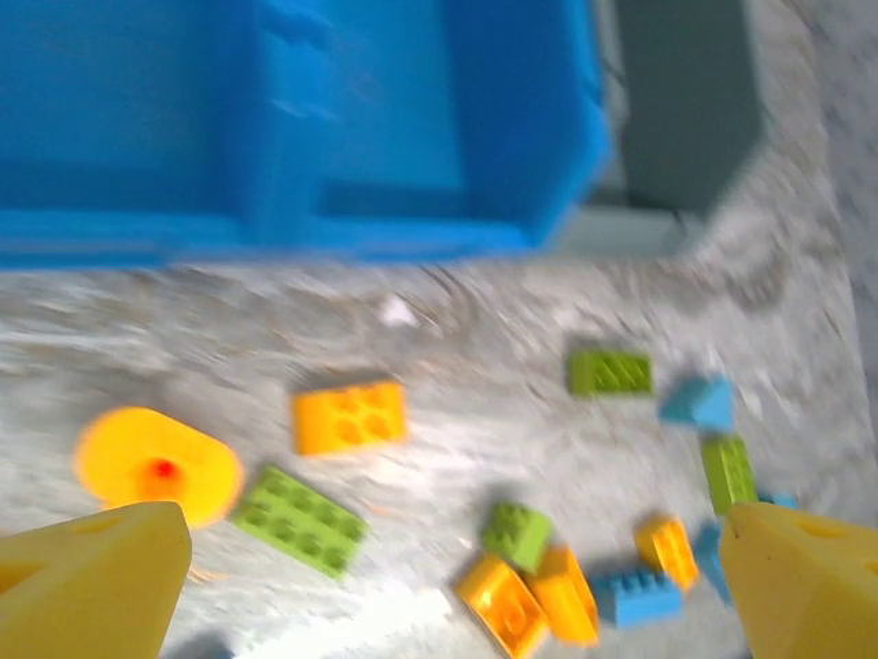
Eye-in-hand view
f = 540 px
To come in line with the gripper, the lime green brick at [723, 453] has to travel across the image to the left.
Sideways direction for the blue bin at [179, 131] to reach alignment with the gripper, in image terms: right.
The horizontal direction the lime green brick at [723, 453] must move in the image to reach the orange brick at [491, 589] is left.
